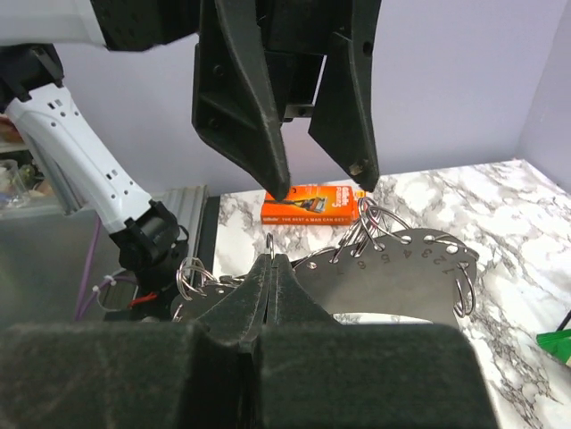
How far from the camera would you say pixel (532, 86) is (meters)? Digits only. 0.746
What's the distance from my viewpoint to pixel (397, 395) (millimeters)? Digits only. 29
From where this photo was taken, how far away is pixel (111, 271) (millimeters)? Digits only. 623
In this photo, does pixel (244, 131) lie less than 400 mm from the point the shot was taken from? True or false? true
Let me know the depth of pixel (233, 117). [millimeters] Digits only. 186
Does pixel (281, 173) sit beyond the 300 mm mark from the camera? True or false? false
